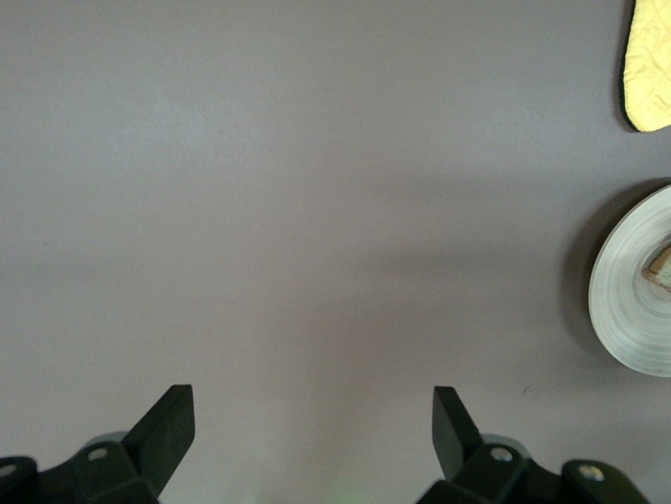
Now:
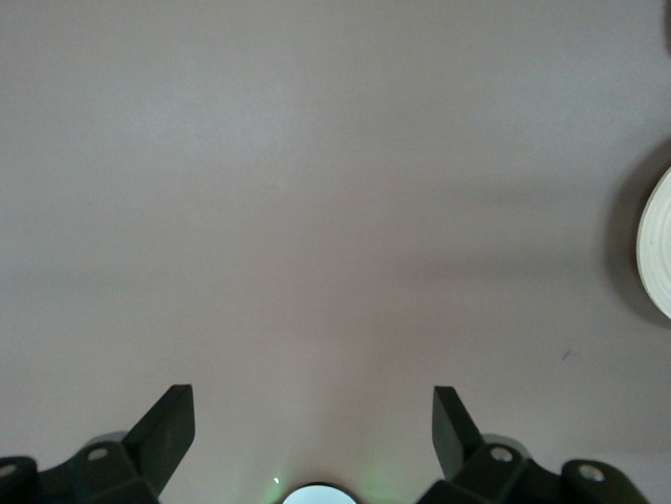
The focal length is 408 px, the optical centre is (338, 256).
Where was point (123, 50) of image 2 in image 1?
[87, 86]
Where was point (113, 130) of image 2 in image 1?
[75, 168]
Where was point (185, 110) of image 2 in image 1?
[154, 151]
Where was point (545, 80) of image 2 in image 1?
[511, 137]
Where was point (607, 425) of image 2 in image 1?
[561, 453]
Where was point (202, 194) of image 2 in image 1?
[172, 237]
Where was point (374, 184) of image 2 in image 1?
[349, 230]
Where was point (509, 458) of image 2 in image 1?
on the gripper
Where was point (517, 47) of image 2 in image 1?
[486, 106]
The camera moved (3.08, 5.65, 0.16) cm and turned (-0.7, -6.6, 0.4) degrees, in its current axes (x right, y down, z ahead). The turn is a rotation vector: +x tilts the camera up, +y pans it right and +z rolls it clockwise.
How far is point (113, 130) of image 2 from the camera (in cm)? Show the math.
Match in image 1: (75, 168)
Lens distortion: small
With the camera's turn undone = (75, 168) rotated by (0.7, 6.6, -0.4) degrees = (136, 170)
Shift in y = 170 − 130 = 40 px
Pixels from centre = 170 − 256 = -86 px
Depth = (focal length × move down − pixels from centre × move ahead) / shift = (408 × 5.65 − (-86) × 0.16) / 40 = (2305.2 − (-13.76)) / 40 = 2318.96 / 40 = 58.0 cm
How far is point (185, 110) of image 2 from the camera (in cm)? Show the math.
Match in image 1: (154, 151)
Lens distortion: small
With the camera's turn undone = (154, 151) rotated by (0.7, 6.6, -0.4) degrees = (207, 151)
Shift in y = 151 − 110 = 41 px
Pixels from centre = 151 − 256 = -105 px
Depth = (focal length × move down − pixels from centre × move ahead) / shift = (408 × 5.65 − (-105) × 0.16) / 41 = (2305.2 − (-16.8)) / 41 = 2322 / 41 = 56.6 cm
